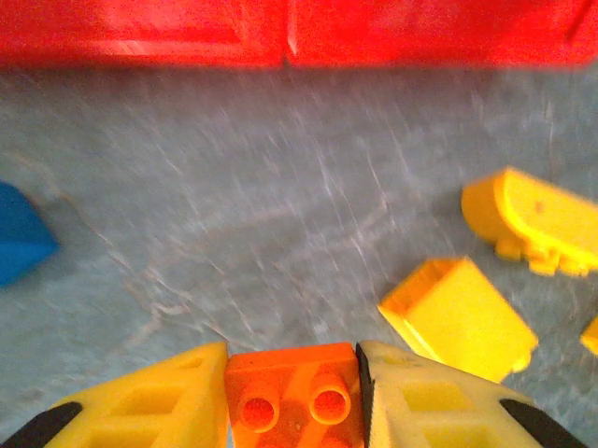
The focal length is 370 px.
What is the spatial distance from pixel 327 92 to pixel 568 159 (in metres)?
0.114

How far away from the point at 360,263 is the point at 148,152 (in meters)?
0.102

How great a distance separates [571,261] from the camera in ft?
0.443

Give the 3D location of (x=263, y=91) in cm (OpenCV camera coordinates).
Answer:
(-1.4, -5.8, 16.1)

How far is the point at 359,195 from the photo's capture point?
0.159 meters

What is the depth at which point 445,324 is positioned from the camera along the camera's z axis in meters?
0.124

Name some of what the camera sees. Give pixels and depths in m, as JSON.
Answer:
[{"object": "small orange plastic brick", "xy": [294, 402], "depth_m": 0.078}]

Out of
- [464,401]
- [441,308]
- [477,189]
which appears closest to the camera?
[464,401]

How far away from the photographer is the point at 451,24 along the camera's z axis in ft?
0.423

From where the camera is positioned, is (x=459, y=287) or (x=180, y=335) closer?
(x=459, y=287)

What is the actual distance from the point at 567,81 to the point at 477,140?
0.054 metres

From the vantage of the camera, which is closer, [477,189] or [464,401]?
[464,401]

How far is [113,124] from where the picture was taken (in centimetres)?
15.6

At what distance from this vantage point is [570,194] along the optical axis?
16.5 cm

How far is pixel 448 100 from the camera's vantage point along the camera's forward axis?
0.166 m

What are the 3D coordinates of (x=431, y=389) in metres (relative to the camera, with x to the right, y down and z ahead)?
(0.026, 0.032, 0.070)

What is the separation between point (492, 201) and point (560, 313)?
68mm

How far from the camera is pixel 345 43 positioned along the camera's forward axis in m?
0.129
